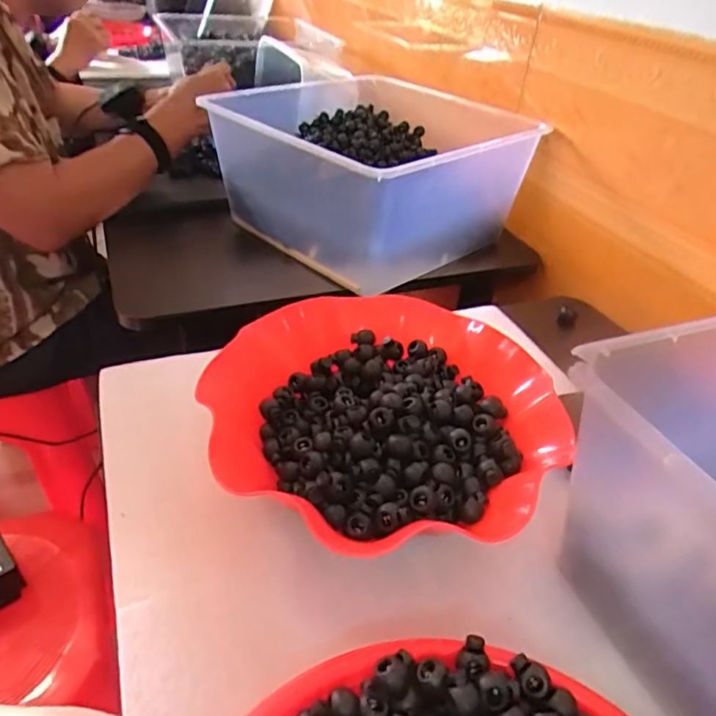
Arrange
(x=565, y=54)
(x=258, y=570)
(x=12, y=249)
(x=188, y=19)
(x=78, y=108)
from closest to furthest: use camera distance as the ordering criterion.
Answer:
(x=258, y=570), (x=565, y=54), (x=12, y=249), (x=78, y=108), (x=188, y=19)

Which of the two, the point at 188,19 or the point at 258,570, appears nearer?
the point at 258,570

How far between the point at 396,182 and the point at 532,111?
298 mm

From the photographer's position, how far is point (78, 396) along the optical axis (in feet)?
3.15

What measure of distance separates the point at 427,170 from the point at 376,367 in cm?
22.3

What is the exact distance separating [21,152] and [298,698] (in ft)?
1.97

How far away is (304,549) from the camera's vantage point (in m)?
0.34

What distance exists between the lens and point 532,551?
36.6cm

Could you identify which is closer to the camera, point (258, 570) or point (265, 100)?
point (258, 570)

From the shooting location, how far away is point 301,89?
74.0cm

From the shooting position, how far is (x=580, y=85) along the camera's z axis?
63.3cm

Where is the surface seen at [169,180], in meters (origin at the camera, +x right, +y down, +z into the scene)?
(-0.257, -0.241, 0.790)

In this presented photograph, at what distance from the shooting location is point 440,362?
17.86 inches

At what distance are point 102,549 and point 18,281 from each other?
1.191 ft

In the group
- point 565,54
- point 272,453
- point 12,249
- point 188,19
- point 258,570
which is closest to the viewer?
point 258,570

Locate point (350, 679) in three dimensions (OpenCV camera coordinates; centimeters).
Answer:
(-0.4, 14.9, 27.0)

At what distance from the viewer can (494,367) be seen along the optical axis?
0.44 m

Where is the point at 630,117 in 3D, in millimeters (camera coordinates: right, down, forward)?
(272, -240, 580)

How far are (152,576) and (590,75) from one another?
2.062 feet

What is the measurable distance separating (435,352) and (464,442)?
0.11 meters

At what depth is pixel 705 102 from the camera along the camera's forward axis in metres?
0.50

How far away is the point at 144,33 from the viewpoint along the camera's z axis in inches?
53.12

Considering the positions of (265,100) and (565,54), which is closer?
(565,54)
